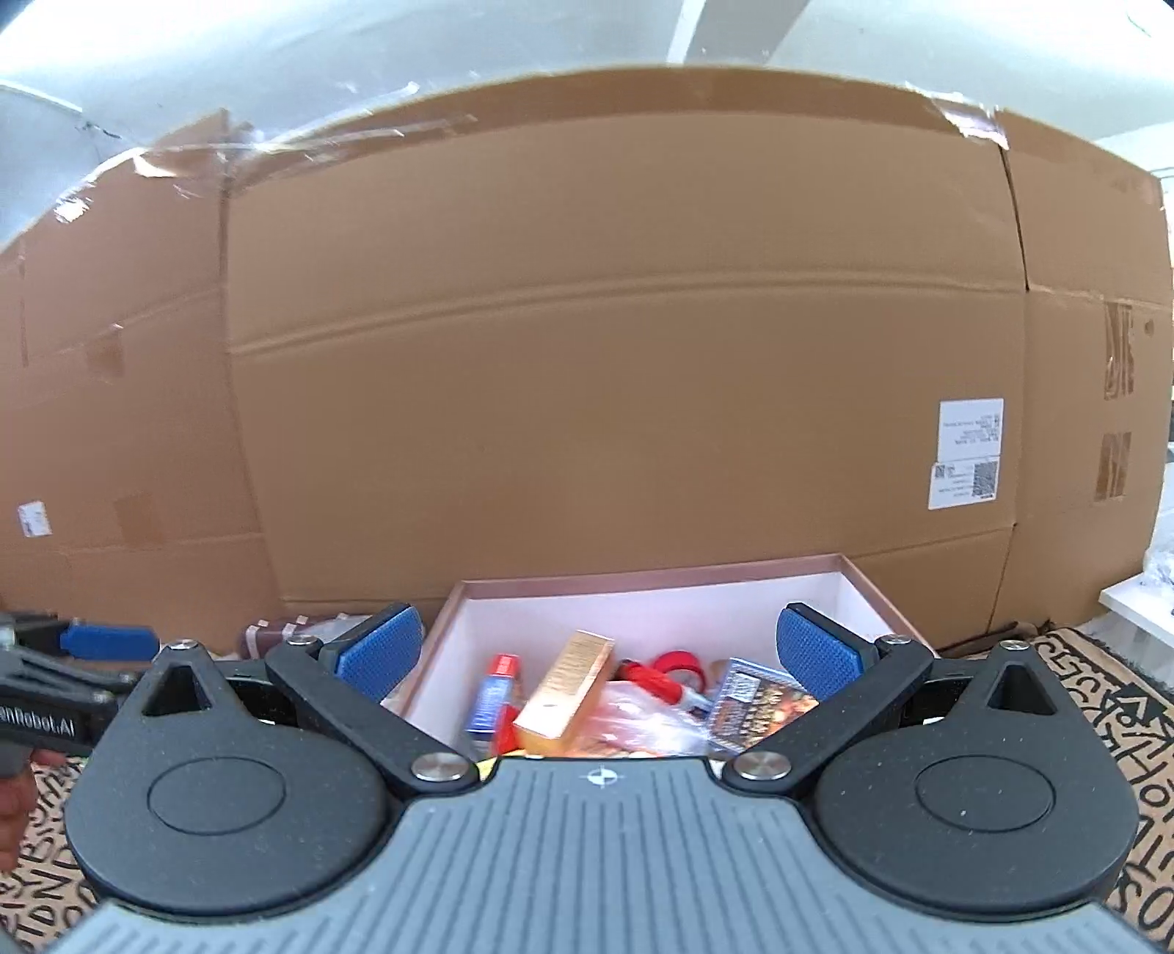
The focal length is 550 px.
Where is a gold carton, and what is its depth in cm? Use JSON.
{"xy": [565, 694], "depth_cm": 29.6}
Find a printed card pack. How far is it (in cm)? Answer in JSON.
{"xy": [756, 694], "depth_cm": 31.7}
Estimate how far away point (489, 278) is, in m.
0.36
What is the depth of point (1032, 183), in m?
0.33
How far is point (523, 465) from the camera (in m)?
0.39
